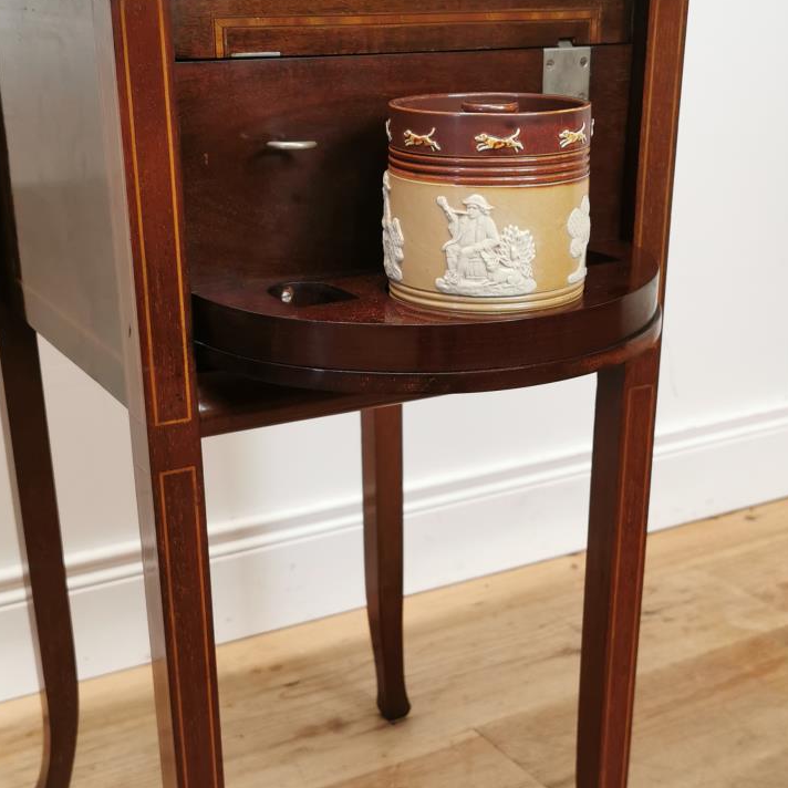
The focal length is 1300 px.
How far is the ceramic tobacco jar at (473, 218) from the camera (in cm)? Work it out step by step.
Opposite edges: (486, 92), (486, 315)
Real size ≈ 14.8 cm
Size in the image = 315 - 92 = 223 px
Depth = focal length · real size / size in the image = 1300 · 14.8 / 223 = 86.3 cm
